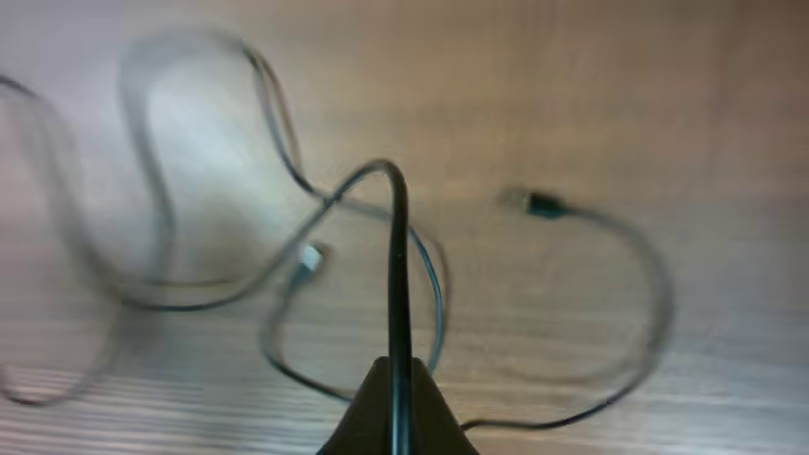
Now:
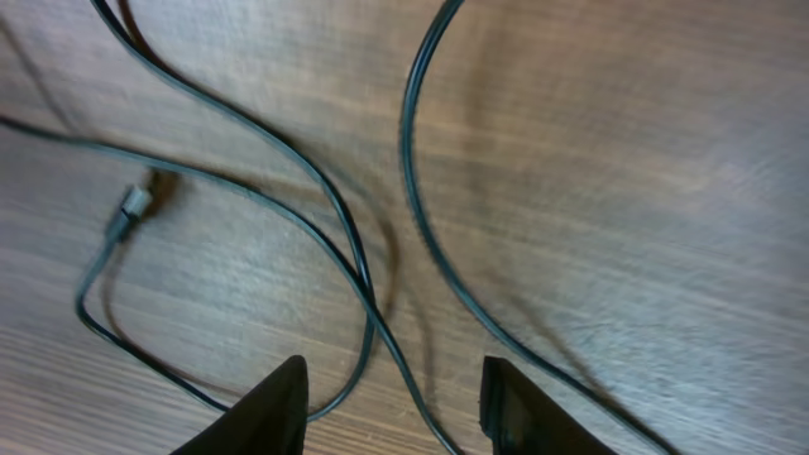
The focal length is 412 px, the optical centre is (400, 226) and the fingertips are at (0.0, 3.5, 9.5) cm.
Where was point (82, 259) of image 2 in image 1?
[265, 316]
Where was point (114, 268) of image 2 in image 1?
[285, 317]
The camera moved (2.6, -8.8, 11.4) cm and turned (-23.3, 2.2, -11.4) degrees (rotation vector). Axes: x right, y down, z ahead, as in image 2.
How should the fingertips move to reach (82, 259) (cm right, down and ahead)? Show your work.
Match in image 1: (265, 316)
Lens distortion: small
With the camera's turn undone = (265, 316) rotated by (23.3, -2.2, 11.4) degrees = (247, 116)
Disparity in x = 247 - 82 = 165 px
Pixels from centre = 247 - 400 = -153 px
Depth = (focal length * move right - pixels from centre * move ahead) / disparity = (412 * 2.6 - (-153) * 11.4) / 165 = (1071.2 - (-1744.2)) / 165 = 2815.4 / 165 = 17.1 cm
Right of the camera: about -13.4 cm
Down from the camera: about 1.4 cm
From the fingertips = (right, down, depth) - fingertips = (-13.4, 1.4, 17.1) - (0.0, 3.5, 9.5) = (-13.4, -2.1, 7.6) cm
Between the fingers? no
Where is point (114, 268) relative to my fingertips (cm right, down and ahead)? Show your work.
Match in image 1: (285, 317)
Lens distortion: small
With the camera's turn undone = (285, 317) rotated by (23.3, -2.2, 11.4) degrees = (268, 121)
Disparity in x = 268 - 114 = 154 px
Pixels from centre = 268 - 400 = -132 px
Depth = (focal length * move right - pixels from centre * move ahead) / disparity = (412 * 2.6 - (-132) * 11.4) / 154 = (1071.2 - (-1504.8)) / 154 = 2576 / 154 = 16.7 cm
Right of the camera: about -11.8 cm
Down from the camera: about 1.7 cm
From the fingertips = (right, down, depth) - fingertips = (-11.8, 1.7, 16.7) - (0.0, 3.5, 9.5) = (-11.8, -1.8, 7.2) cm
Between the fingers? no
